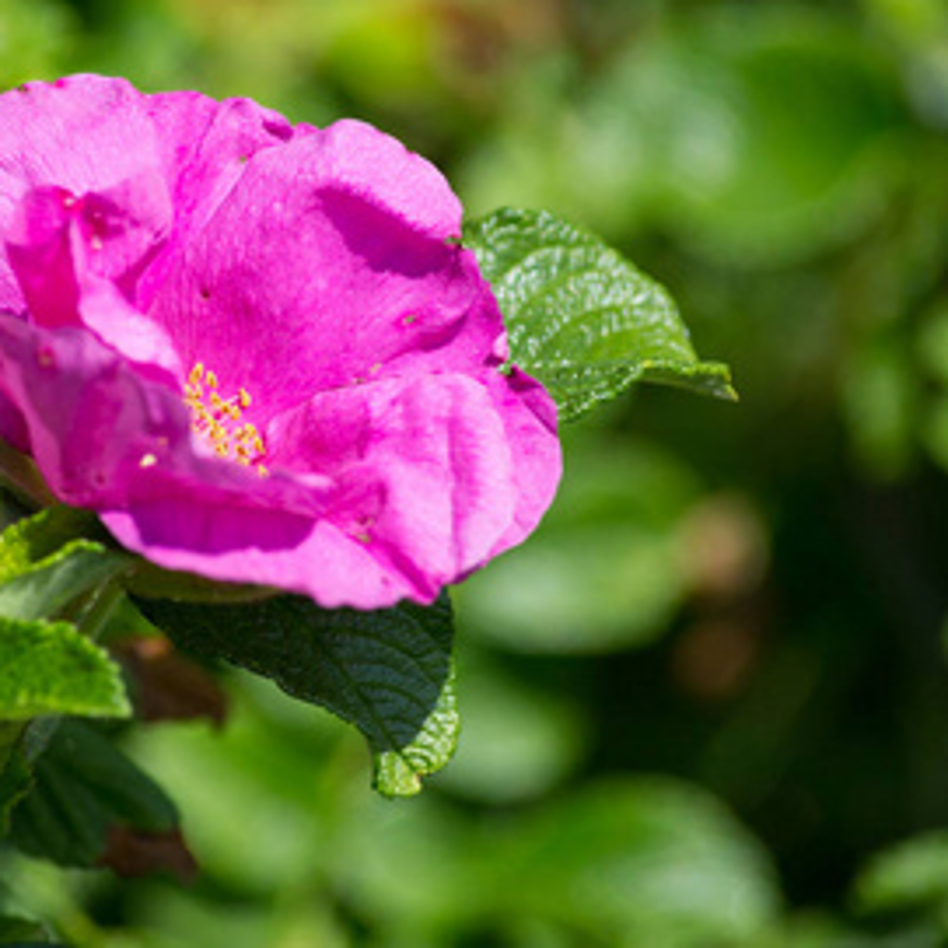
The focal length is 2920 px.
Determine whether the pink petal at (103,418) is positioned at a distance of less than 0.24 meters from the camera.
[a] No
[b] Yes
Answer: a
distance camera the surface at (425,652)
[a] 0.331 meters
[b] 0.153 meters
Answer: a
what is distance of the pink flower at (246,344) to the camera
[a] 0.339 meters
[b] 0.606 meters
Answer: a
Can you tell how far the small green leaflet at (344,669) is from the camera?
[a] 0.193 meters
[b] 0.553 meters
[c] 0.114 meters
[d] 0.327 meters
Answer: d
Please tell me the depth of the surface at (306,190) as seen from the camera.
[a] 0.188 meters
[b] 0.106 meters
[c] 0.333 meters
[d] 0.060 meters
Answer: c
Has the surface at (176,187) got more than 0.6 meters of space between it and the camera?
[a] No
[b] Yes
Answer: a
